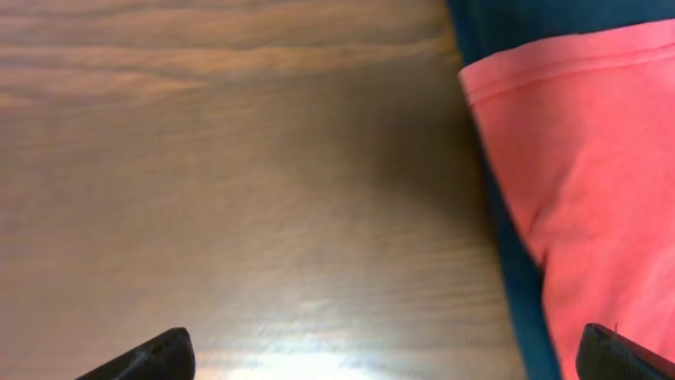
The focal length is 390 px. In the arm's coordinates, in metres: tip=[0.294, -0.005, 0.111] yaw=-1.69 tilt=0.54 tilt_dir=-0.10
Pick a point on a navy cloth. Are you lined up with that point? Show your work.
Navy cloth: pixel (499, 24)
Going straight down, the gripper lands at: (385, 303)
Error right in the image ≈ 0.060 m
Error up in the image ≈ 0.147 m
Image right, in the arm's axes = (cos(yaw), sin(yaw)) = (cos(-1.69), sin(-1.69)) = (-0.119, -0.993)
Image up, in the arm's axes = (-sin(yaw), cos(yaw)) = (0.993, -0.119)
Move = error right * image right + error up * image up = 0.060 * (-0.119, -0.993) + 0.147 * (0.993, -0.119) = (0.139, -0.077) m
New position = tip + move = (0.294, -0.005) + (0.139, -0.077) = (0.433, -0.082) m
Length of the move = sqrt(0.139^2 + (-0.077)^2) = 0.159 m
Lined up (within 0.02 m)? 0.159 >= 0.02, so no
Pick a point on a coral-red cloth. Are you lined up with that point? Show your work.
Coral-red cloth: pixel (622, 112)
Going straight down, the gripper lands at: (385, 303)
Error right in the image ≈ 0.121 m
Error up in the image ≈ 0.098 m
Image right, in the arm's axes = (cos(yaw), sin(yaw)) = (cos(-1.69), sin(-1.69)) = (-0.119, -0.993)
Image up, in the arm's axes = (-sin(yaw), cos(yaw)) = (0.993, -0.119)
Move = error right * image right + error up * image up = 0.121 * (-0.119, -0.993) + 0.098 * (0.993, -0.119) = (0.083, -0.132) m
New position = tip + move = (0.294, -0.005) + (0.083, -0.132) = (0.377, -0.137) m
Length of the move = sqrt(0.083^2 + (-0.132)^2) = 0.156 m
Lined up (within 0.02 m)? 0.156 >= 0.02, so no
